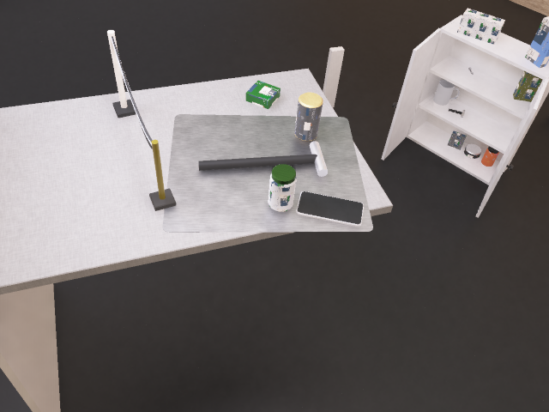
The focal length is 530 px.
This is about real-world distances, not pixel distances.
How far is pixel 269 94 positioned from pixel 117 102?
0.439 metres

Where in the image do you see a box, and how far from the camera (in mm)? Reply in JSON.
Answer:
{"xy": [262, 94], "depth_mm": 1550}

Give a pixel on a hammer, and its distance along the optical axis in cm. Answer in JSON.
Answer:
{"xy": [270, 161], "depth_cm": 137.4}

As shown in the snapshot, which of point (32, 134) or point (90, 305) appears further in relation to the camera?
point (90, 305)

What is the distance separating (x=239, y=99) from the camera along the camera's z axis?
1579mm

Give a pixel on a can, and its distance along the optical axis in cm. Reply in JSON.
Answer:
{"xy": [308, 116], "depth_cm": 140.1}

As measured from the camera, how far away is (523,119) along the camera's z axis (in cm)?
234.9

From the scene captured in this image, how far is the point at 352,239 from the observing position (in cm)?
237.1

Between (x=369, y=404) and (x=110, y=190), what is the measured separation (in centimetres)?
119.4

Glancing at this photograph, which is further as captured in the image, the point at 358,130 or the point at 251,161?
the point at 358,130

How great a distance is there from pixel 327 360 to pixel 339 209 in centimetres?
88.4

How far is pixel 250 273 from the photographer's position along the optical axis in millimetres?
2210

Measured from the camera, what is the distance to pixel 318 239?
92.82 inches

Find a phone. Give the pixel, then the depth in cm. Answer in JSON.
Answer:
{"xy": [330, 209], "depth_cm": 129.4}

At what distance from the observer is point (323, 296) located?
215.8 centimetres

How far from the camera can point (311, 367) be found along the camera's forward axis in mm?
1948

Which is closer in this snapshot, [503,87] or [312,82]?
[312,82]

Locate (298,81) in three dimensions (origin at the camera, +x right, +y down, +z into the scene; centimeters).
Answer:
(7.7, -39.0, 165.8)

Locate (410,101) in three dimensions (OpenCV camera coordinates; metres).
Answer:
(0.667, -0.511, 2.587)

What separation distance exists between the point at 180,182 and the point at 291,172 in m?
0.297

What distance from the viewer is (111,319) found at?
2.025 meters
